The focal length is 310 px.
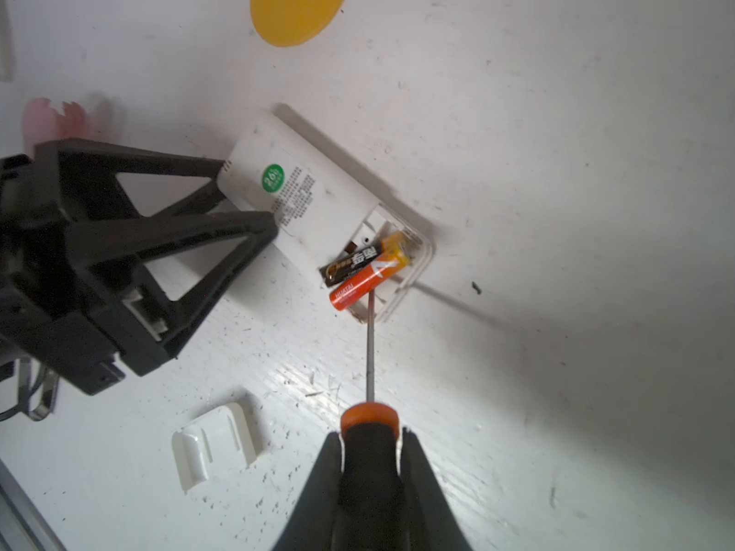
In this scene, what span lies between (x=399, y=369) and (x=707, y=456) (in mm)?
121

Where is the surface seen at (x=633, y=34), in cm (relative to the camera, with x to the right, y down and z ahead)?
(11.5, -9.7, 13.0)

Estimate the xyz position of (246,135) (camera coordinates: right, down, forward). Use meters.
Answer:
(-0.070, -0.076, 0.180)

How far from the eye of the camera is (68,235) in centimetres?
10.8

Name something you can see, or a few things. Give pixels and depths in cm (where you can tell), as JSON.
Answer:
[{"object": "orange battery", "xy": [364, 279], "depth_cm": 14.0}, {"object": "screwdriver", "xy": [369, 352]}]

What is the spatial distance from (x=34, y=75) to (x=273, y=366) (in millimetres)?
376

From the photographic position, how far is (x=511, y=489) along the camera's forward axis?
13.7 centimetres

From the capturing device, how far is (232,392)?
195 mm

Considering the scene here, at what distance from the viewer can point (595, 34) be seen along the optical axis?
5.32 inches

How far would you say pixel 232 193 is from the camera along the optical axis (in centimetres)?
18.2

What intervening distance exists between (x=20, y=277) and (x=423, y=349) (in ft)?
0.510

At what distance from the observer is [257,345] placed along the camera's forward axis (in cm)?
19.0

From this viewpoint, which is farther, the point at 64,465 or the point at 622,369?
the point at 64,465

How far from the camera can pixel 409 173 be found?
0.162 m

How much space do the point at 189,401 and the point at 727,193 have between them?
0.960 ft

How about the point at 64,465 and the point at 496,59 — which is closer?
the point at 496,59

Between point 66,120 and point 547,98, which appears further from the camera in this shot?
point 66,120

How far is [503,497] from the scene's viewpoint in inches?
5.45
